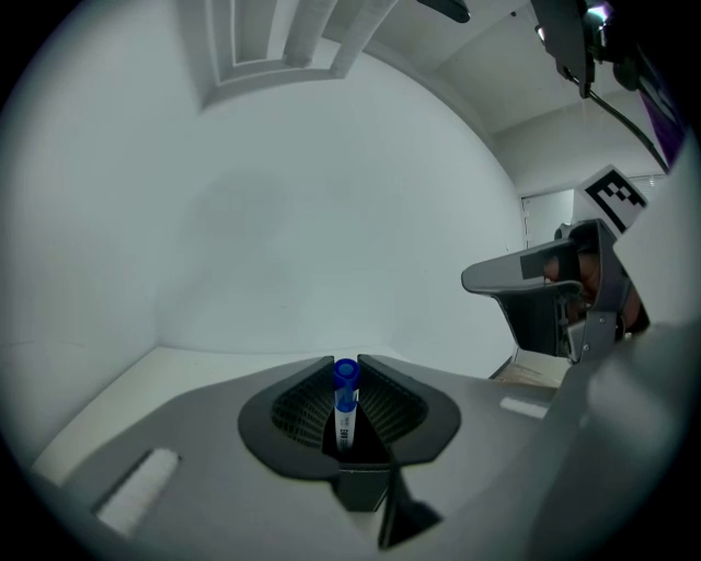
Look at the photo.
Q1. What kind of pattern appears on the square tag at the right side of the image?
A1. A black-and-white blocky, pixelated pattern

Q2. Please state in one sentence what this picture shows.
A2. The picture shows a wide-angle view from a gripper whose dark, ribbed fingers are holding a blue-capped marker in front of pale walls.

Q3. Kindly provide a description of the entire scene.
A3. A fisheye camera looks out over a gripper that holds an upright white marker with a blue cap. Plain pale walls fill most of the background. On the right, a hand is partly visible inside a second grey gripper-like device that bears a black-and-white square marker.

Q4. what is distance of the pale wall at column 330, row 220 to the camera
(in mm) A rough figure will do. Return JSON.
A4. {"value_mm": 524}

Q5. What is the distance between the camera and the pen at column 345, row 404 (mm)? A rough figure will do. Return JSON.
A5. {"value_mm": 107}

